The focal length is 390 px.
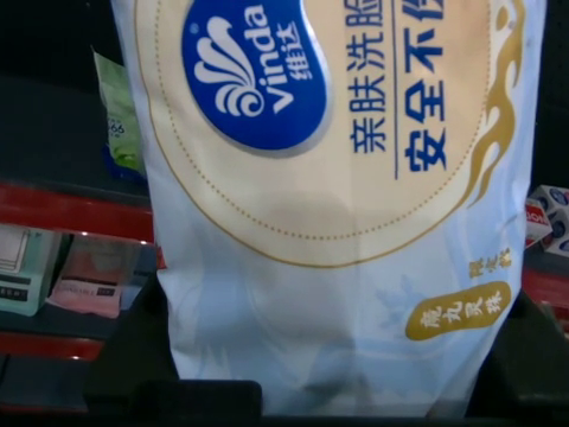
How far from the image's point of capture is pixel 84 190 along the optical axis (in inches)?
14.21

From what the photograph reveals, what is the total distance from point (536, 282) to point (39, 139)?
561 mm

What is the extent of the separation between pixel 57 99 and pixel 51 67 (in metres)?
0.04

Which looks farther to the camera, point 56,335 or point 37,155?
point 56,335

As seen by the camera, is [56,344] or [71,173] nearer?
[71,173]

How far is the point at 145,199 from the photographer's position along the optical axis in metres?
0.37

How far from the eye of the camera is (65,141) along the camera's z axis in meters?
0.39

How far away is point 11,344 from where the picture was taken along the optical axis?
65.9cm

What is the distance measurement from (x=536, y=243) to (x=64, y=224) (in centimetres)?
52.8

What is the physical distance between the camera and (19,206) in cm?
35.4

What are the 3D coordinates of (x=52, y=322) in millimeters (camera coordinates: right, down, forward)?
(-394, 184, 664)

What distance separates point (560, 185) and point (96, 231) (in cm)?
56.2

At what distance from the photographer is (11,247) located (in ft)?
2.11

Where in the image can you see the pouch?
(336, 201)

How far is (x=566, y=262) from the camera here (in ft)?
1.56

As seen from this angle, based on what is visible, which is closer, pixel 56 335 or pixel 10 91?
pixel 10 91

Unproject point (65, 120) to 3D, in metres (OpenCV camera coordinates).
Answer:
(-0.225, -0.096, 0.402)

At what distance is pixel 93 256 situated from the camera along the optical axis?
70.9 cm
